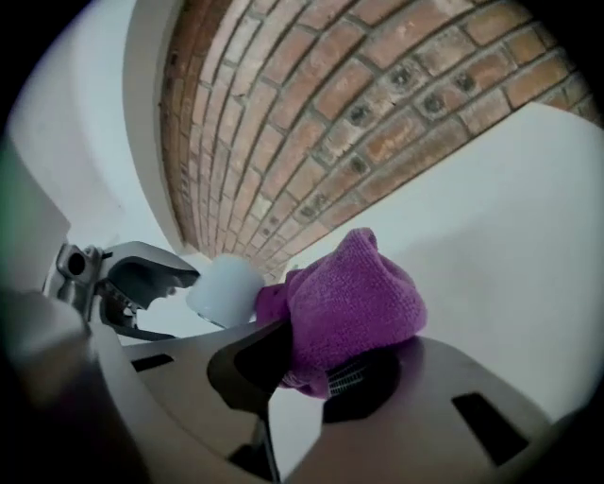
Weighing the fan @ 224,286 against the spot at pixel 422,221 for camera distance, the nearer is the fan @ 224,286.
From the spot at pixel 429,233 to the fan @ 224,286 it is 25 centimeters.
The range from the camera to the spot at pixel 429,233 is 15 centimeters.
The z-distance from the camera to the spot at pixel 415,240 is 17 centimeters.
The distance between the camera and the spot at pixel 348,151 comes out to 24 centimeters.
